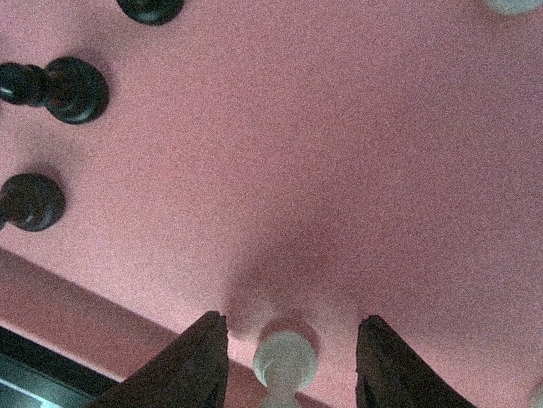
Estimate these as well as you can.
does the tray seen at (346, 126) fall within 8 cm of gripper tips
Yes
